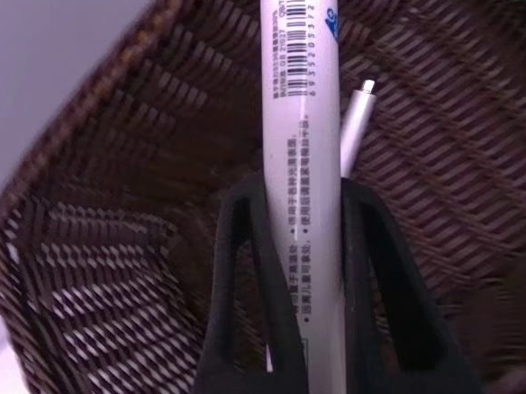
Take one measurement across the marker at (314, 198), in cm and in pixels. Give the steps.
Physical size ≈ 1.4 cm
Endpoints: (268, 200), (341, 198)
Size in the image = √((341 − 268)² + (200 − 198)²) = 73 px
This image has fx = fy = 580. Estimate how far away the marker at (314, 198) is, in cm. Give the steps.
Depth = focal length × physical size / size in the image = 580 × 1.4 / 73 = 11.1 cm
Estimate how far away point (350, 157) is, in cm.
27.5
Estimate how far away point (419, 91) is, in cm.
26.5
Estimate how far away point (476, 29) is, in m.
0.253
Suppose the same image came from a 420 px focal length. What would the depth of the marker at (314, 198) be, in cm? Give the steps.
Depth = focal length × physical size / size in the image = 420 × 1.4 / 73 = 8.1 cm
